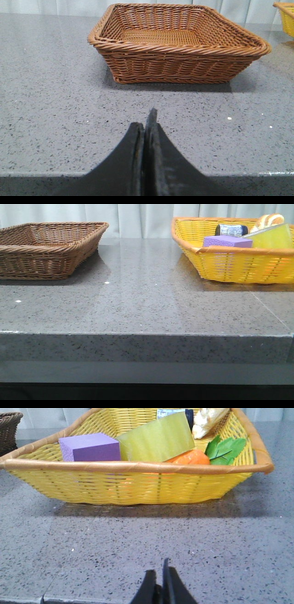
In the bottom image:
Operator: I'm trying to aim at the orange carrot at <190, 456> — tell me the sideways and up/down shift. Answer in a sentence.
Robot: Translate 39 mm right and 39 mm up.
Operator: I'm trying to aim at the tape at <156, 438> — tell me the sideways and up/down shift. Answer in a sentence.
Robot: Translate 5 mm left and 61 mm up.
